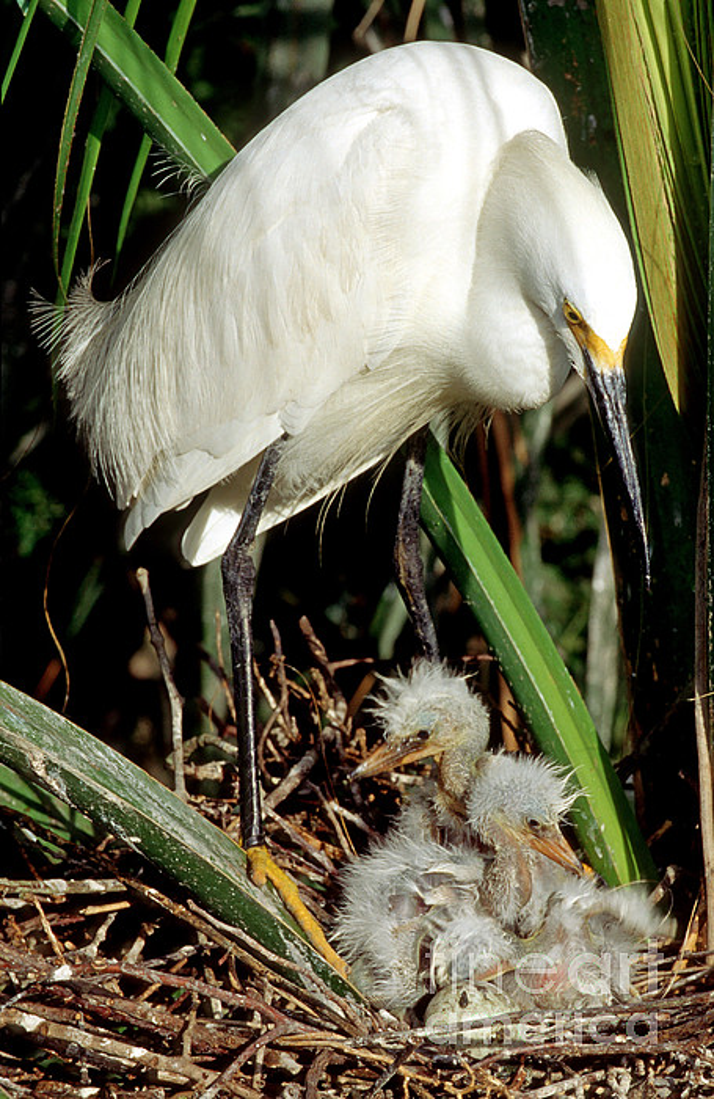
Estimate the camera's range to the baby bird seen at (x=452, y=850). (Unit: mm) A rough figure will do. Answer in JSON.
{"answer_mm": 691}
Does the camera see the spot at pixel (x=160, y=847) from a shorter distance than the spot at pixel (x=582, y=897)? Answer in JSON.
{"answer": true}
what is distance of the white egret to the camera
(Unit: mm) A rough figure will do. Answer in JSON.
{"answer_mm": 683}
For this image, determine the depth of the broad green leaf seen at (x=532, y=672). (Unit: mm) A rough figure will do. Answer in JSON.
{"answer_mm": 637}
how far is the spot at pixel (x=77, y=845) from the broad green leaf seen at (x=532, y=672) in real life
(Unit: mm) A rough figure will do. Answer in JSON.
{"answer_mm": 184}
depth from camera for the spot at pixel (x=77, y=845)
(Unit: mm) A rough figure will do. Answer in JSON.
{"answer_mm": 671}
Estimate how far the baby bird seen at (x=452, y=850) lies from the white egret seen at (x=355, y=313) in the physical scene. (Unit: mm) A rough figure will do. Answer in JSON.
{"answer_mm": 210}
If I'm looking through this camera, how far away is the spot at pixel (x=579, y=107), in mm? A rough figure will do. Answer in JSON.
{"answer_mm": 661}
